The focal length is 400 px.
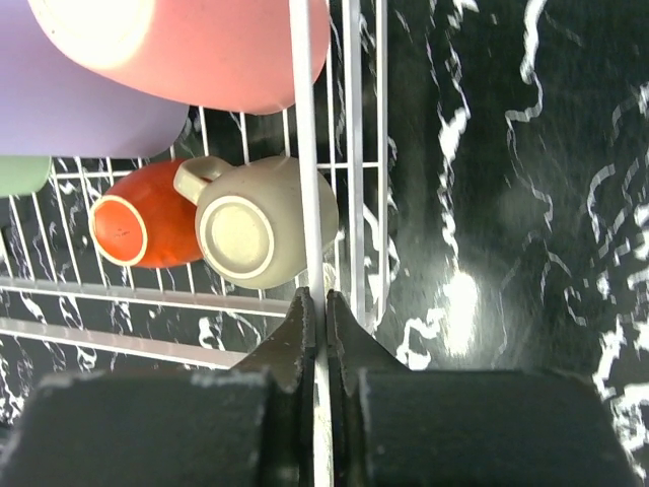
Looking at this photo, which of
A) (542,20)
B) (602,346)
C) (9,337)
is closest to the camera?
(542,20)

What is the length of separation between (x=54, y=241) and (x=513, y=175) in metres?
0.392

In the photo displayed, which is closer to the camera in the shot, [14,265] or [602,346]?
[602,346]

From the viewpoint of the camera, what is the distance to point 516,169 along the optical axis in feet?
0.745

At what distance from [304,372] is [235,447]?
4.6cm

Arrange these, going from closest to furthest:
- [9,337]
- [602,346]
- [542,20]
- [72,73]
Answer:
[72,73] → [542,20] → [602,346] → [9,337]

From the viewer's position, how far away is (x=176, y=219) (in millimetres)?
214

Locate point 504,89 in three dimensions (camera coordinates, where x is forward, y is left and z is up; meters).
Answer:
(0.218, -0.097, 0.087)

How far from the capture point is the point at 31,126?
18.4 cm

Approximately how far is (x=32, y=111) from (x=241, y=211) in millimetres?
106

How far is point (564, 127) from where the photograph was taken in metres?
0.214

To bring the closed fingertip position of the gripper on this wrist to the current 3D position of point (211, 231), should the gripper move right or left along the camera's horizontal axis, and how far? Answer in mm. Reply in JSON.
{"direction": "left", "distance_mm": 53}

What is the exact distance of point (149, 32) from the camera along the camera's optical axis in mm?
133

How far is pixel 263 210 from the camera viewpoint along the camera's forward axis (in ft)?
0.578

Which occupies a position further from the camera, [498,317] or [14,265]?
[14,265]

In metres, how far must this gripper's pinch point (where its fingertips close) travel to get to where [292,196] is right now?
0.059

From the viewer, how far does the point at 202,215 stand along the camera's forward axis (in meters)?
0.188

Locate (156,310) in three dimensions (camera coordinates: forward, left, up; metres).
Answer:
(0.351, 0.153, -0.056)

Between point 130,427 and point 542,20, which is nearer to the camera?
point 130,427

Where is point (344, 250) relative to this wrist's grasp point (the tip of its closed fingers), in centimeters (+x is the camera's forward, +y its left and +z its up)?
(12.1, -1.2, 1.8)

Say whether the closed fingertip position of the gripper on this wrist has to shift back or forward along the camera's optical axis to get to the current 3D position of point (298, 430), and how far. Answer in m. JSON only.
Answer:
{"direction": "back", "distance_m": 0.097}

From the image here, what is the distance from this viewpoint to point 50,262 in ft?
1.241

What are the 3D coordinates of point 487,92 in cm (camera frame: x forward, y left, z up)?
(22.1, -8.9, 8.7)

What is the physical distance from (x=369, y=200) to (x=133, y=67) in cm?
15.6

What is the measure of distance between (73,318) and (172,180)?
10.36 inches

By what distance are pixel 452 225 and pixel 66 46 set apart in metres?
0.211

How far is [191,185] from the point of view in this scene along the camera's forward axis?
0.204 m
